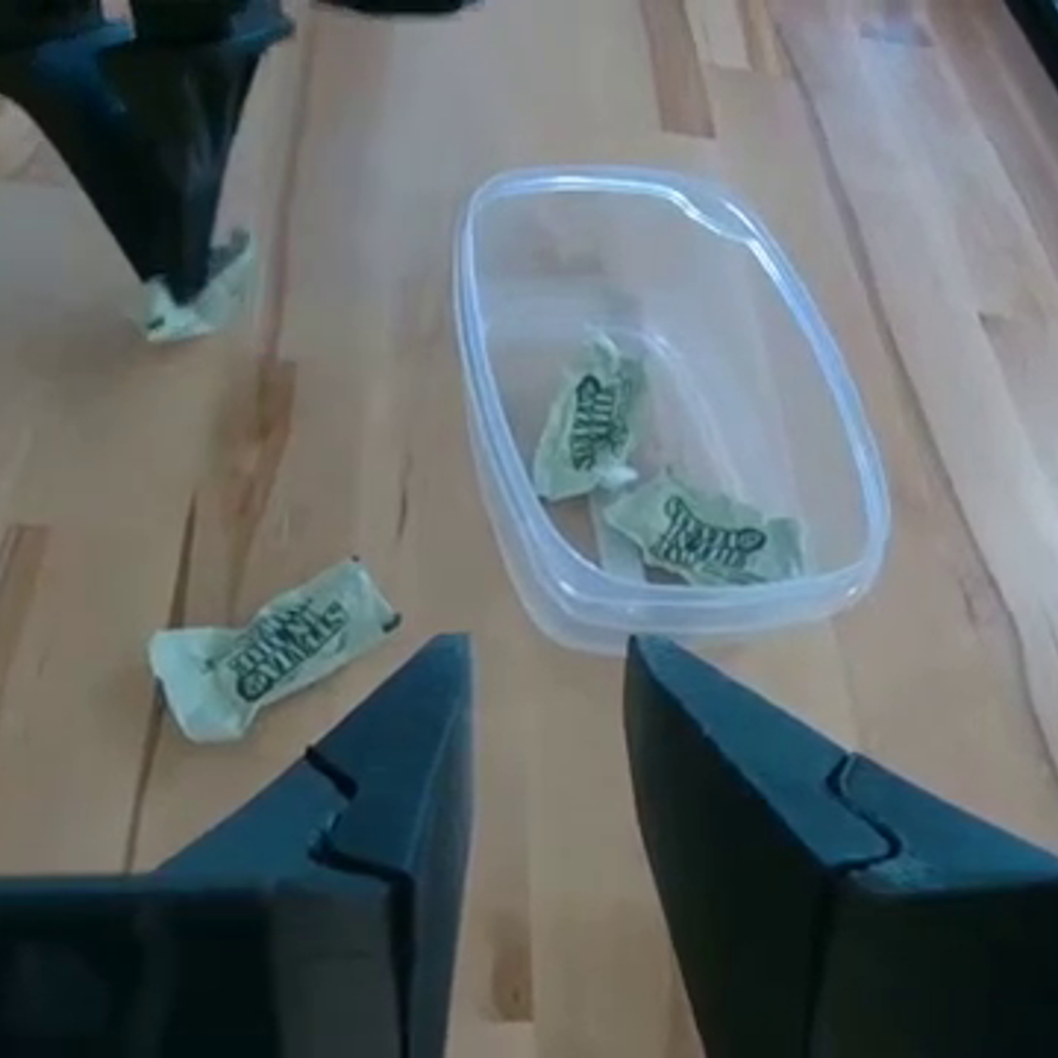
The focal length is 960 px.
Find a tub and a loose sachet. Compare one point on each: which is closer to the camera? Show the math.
Tub: pixel (671, 398), depth ≈ 29.9 cm
Loose sachet: pixel (274, 648), depth ≈ 22.5 cm
Compare the depths: 22.5 < 29.9
Closer to the camera: loose sachet
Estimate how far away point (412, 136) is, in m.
0.353
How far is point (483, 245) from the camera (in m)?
0.275
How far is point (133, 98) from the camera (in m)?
0.228
